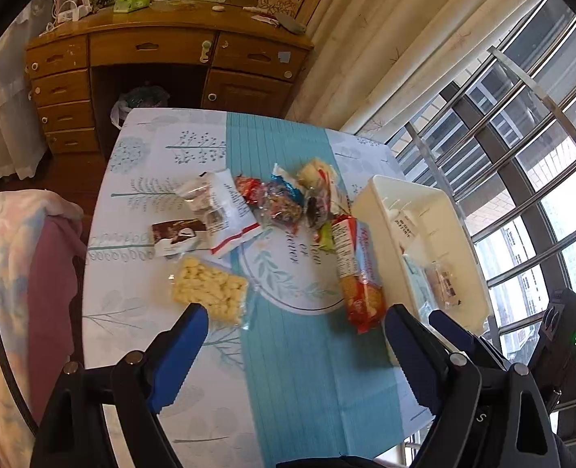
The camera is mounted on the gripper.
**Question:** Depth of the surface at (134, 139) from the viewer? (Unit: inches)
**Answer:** The surface at (134, 139) appears at a camera distance of 14.3 inches.

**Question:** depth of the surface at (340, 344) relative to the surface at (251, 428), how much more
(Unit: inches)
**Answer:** Relative to the camera, the surface at (340, 344) is deeper than the surface at (251, 428) by 3.7 inches.

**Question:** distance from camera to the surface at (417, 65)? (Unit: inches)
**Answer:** The surface at (417, 65) lies at roughly 14.8 inches from the camera.

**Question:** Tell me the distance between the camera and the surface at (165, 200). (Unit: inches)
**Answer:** The z-distance from the camera to the surface at (165, 200) is 13.2 inches.

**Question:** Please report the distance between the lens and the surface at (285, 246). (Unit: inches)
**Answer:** Along the camera's viewing axis, the surface at (285, 246) is 14.7 inches out.

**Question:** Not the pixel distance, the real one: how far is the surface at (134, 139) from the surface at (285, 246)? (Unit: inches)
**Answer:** The estimated distance from the surface at (285, 246) to the surface at (134, 139) is 13.0 inches.

